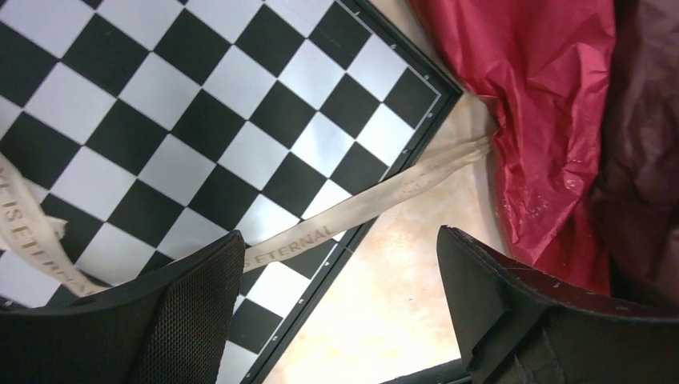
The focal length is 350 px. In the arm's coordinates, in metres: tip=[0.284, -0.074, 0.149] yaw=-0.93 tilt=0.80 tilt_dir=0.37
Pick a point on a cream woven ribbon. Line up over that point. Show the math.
Cream woven ribbon: at (31, 231)
Where the gripper would land: (305, 203)
Gap right in the picture ≈ -0.171 m
Gap up in the picture ≈ -0.011 m
Picture right, in the arm's axes = (cos(yaw), sin(yaw)) = (cos(-0.93), sin(-0.93)) = (0.598, -0.802)
Picture up, in the arm's axes = (-sin(yaw), cos(yaw)) = (0.802, 0.598)
Move = gap right × picture right + gap up × picture up = -0.171 × (0.598, -0.802) + (-0.011) × (0.802, 0.598) = (-0.111, 0.131) m
New position = tip + move = (0.284, -0.074) + (-0.111, 0.131) = (0.173, 0.057) m
Length of the move = √((-0.111)² + 0.131²) = 0.172 m
Lined up to begin with (within 0.02 m)? 0.172 ≥ 0.02, so no
